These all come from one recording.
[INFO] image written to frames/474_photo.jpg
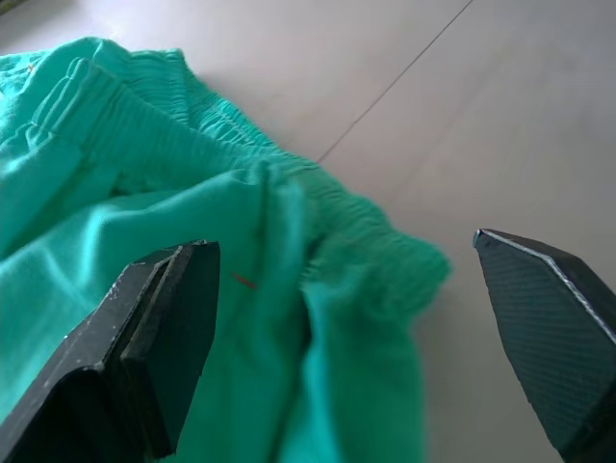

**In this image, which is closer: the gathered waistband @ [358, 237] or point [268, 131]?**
gathered waistband @ [358, 237]

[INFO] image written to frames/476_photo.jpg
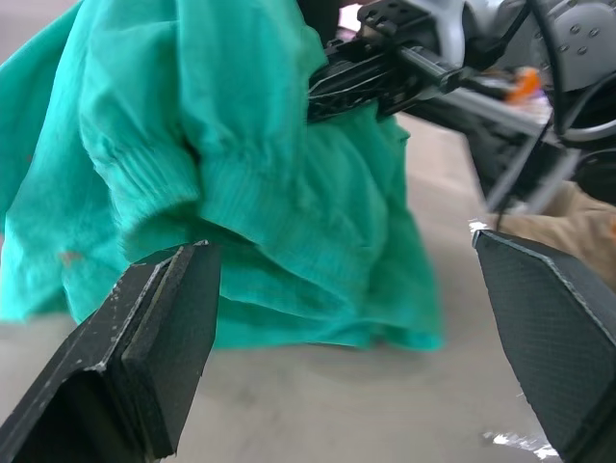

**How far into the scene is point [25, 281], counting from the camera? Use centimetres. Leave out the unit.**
14.6

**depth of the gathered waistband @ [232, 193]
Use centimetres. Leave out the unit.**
12.3

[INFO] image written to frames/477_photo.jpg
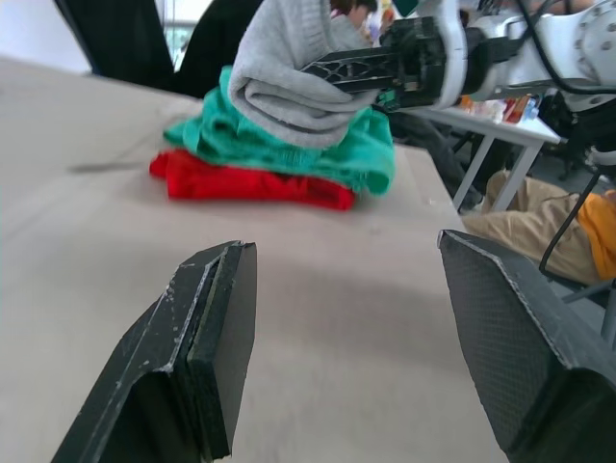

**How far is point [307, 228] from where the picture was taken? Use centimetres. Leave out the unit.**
33.9

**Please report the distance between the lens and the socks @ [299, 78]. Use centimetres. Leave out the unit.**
22.6

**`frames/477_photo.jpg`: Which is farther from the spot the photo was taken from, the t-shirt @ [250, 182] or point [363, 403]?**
t-shirt @ [250, 182]

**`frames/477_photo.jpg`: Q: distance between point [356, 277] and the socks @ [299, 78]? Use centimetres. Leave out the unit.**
14.9

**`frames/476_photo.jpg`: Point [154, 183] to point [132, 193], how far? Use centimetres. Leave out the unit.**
0.8

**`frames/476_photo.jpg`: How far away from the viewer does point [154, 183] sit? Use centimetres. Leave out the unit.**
11.4

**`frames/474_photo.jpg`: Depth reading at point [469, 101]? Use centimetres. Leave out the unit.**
17.5

